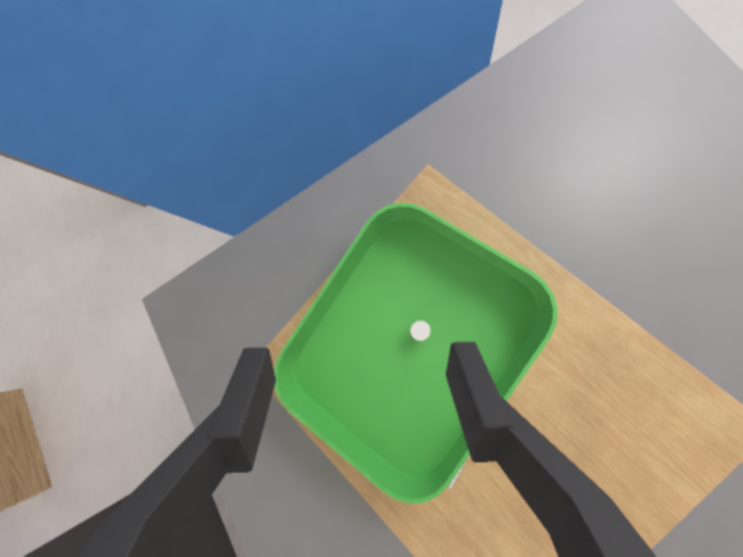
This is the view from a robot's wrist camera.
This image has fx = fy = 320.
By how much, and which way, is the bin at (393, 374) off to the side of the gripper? 4.2 cm right
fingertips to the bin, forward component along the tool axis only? approximately 20.1 cm
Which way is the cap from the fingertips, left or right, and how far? 7.3 cm right
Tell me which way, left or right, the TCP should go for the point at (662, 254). right
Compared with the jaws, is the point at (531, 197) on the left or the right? right
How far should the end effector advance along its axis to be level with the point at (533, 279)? approximately 20.1 cm
